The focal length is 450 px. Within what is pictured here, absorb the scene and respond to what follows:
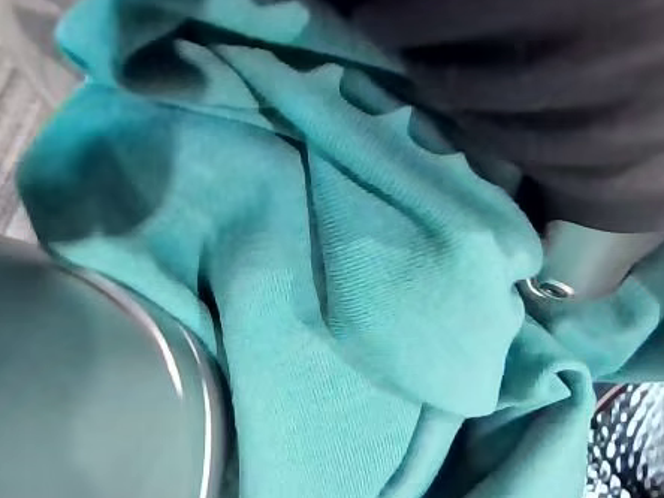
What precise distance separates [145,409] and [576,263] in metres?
0.08

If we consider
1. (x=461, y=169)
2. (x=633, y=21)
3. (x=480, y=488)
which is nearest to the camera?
(x=633, y=21)

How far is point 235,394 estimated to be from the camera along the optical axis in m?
0.08

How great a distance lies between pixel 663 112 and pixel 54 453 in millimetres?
111

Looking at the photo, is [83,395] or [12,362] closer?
[83,395]

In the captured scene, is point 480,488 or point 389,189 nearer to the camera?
point 389,189

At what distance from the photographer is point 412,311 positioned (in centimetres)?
7.5

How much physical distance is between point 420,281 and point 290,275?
0.02m

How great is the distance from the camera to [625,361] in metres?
0.10

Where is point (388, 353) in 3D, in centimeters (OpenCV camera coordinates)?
(1.0, 1.8, 7.8)

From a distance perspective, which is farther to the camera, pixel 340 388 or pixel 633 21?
pixel 340 388

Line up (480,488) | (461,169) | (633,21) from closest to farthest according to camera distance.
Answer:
(633,21)
(461,169)
(480,488)

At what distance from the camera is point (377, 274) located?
74mm

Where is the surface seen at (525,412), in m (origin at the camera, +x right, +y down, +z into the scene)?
(0.040, 0.033, 0.096)

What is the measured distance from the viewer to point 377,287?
0.245ft

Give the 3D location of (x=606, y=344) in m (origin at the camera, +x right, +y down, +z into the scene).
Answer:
(0.060, 0.021, 0.100)

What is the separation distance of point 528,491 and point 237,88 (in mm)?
94

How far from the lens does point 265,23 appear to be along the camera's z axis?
2.65 inches

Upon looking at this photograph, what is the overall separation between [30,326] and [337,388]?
0.155ft

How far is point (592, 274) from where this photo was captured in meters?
0.08

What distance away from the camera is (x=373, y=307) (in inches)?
2.97

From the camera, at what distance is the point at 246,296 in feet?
0.25

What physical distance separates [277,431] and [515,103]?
0.212ft
